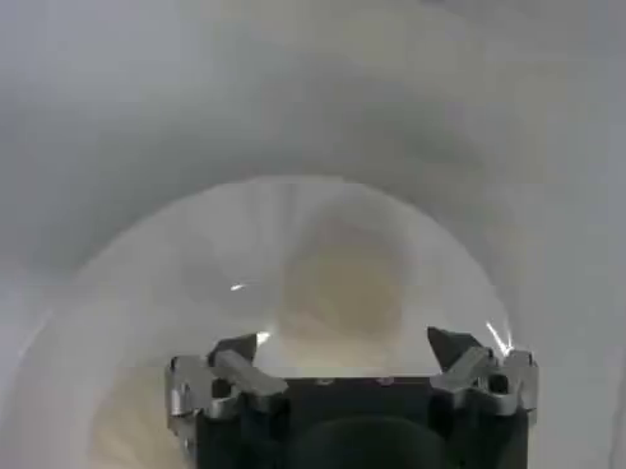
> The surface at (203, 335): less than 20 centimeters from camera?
No
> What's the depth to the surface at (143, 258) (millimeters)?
233 millimeters
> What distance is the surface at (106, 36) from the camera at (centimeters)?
23.1 centimeters
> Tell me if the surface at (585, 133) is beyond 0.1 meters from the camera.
Yes
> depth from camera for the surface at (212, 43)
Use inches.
9.6 inches
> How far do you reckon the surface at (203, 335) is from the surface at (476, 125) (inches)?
9.0 inches
